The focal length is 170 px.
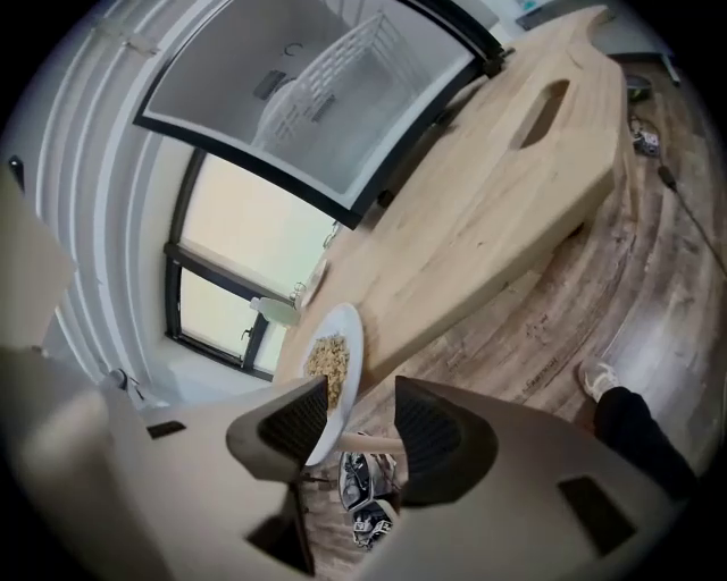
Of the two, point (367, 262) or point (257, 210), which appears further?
point (257, 210)

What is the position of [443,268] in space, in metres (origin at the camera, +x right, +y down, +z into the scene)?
(0.046, -0.014, 0.093)

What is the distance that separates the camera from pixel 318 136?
0.575 ft

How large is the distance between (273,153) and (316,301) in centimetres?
28.5

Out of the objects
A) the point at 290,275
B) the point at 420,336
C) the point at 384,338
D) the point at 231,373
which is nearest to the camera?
the point at 420,336

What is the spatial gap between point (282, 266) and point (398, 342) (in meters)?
1.15

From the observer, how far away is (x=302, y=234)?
1.00 meters

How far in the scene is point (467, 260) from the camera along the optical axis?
8.0 cm

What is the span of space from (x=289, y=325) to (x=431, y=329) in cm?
47.0

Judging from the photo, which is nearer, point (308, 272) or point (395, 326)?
point (395, 326)

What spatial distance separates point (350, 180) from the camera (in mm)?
206

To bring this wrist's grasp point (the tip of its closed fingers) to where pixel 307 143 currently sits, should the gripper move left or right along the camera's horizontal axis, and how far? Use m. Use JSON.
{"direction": "left", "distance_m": 0.066}

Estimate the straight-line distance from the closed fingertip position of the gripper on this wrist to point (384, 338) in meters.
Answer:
0.03

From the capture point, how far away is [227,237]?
3.019 feet

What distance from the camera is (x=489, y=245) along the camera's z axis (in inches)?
2.79

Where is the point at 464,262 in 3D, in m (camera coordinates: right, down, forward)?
(0.053, -0.016, 0.081)

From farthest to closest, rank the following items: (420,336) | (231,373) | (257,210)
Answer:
(231,373) > (257,210) > (420,336)

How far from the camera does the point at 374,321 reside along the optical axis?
130 millimetres

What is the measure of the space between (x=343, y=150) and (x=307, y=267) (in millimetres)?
987

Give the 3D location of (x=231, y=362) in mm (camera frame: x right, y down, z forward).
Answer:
(-1240, 653, 1312)

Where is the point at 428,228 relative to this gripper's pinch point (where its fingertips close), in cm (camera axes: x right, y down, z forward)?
(5.8, -10.3, 1.7)

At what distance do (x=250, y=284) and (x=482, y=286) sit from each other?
4.219 ft

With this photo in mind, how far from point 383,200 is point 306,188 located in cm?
11.2

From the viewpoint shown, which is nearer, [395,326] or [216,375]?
[395,326]

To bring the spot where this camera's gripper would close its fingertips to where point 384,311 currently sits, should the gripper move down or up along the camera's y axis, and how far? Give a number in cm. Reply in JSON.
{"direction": "up", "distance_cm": 3.9}

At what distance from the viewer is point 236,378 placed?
1.27 metres

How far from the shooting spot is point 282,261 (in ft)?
3.49
